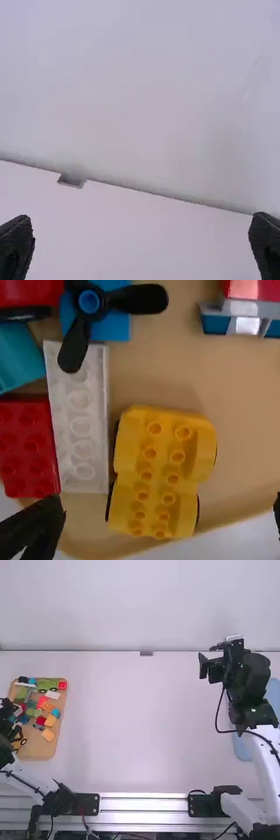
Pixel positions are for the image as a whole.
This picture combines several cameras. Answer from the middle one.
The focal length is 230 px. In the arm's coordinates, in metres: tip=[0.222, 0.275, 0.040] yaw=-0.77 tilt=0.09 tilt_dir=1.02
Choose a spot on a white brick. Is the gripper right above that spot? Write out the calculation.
White brick: pixel (81, 420)
Spot straight below the gripper: (171, 452)
Error right in the image ≈ -0.054 m
Error up in the image ≈ 0.019 m
Image right, in the arm's axes = (cos(yaw), sin(yaw)) = (cos(-0.77), sin(-0.77)) = (0.718, -0.696)
Image up, in the arm's axes = (-sin(yaw), cos(yaw)) = (0.696, 0.718)
Move = error right × image right + error up × image up = -0.054 × (0.718, -0.696) + 0.019 × (0.696, 0.718) = (-0.026, 0.051) m
Goal = tip + move = (0.222, 0.275) + (-0.026, 0.051) = (0.196, 0.326) m
Distance to move = √((-0.026)² + 0.051²) = 0.057 m
Lined up (within 0.02 m)? 0.057 ≥ 0.02, so no
